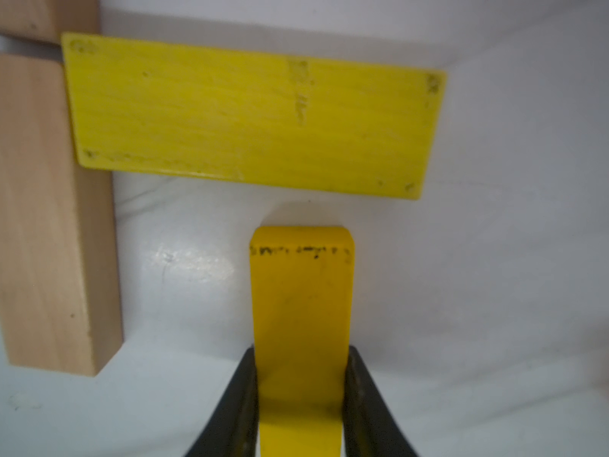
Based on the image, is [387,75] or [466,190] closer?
[387,75]

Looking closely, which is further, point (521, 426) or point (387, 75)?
point (521, 426)

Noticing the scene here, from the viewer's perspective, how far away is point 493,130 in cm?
7.4

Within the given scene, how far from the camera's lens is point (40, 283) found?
0.240ft

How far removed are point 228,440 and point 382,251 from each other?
0.211ft

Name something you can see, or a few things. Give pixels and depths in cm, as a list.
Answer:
- yellow bar [254,115]: 6.0 cm

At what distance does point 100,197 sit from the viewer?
0.240 ft

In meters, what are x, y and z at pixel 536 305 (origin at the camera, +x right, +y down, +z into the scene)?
(0.082, 0.025, 0.093)

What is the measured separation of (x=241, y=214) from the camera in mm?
82

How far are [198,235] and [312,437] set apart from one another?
0.075m

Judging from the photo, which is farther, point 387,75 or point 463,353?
point 463,353

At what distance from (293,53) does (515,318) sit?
0.112m

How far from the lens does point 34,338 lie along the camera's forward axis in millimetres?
79

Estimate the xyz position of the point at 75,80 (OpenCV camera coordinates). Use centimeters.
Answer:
(-5.3, -3.2, 5.6)

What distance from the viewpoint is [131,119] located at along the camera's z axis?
0.059 m

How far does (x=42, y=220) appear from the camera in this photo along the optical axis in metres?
0.067

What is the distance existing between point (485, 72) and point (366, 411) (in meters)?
0.091

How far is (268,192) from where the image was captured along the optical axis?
0.261ft
